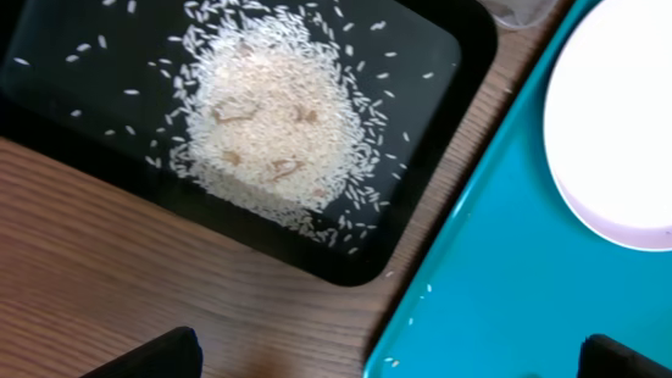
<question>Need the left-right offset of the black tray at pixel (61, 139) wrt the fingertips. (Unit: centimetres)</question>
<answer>Left 20.5 centimetres</answer>
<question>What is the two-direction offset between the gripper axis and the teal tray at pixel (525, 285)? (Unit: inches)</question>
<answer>Right 4.0 inches; down 4.4 inches</answer>
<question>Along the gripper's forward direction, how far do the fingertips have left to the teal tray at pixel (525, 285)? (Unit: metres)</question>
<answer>0.173 metres</answer>
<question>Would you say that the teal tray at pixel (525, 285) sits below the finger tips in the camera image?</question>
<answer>No</answer>
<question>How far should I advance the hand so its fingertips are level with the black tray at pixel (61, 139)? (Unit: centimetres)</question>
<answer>16.7 centimetres</answer>
